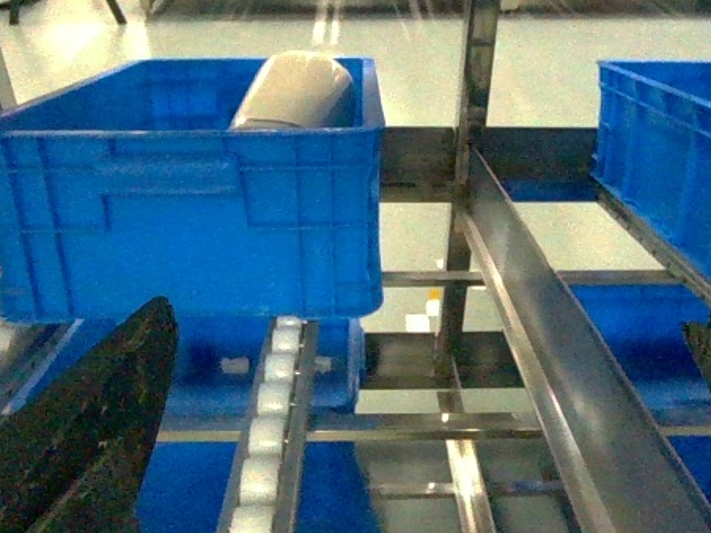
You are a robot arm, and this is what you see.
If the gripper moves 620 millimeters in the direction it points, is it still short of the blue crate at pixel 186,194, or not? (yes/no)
no
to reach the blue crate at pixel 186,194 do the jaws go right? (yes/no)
no
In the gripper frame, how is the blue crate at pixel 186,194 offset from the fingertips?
left: 157 millimeters; down: 183 millimeters; forward: 332 millimeters
